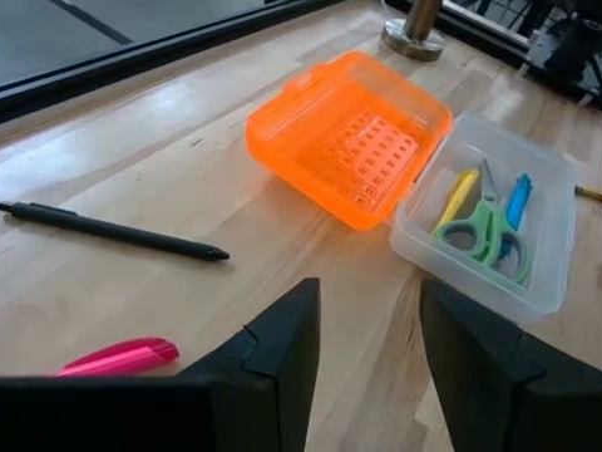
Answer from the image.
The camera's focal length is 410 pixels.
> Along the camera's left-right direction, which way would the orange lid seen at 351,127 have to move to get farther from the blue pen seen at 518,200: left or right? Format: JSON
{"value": "left"}
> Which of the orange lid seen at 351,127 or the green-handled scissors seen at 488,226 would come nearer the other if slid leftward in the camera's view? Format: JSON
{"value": "the green-handled scissors"}
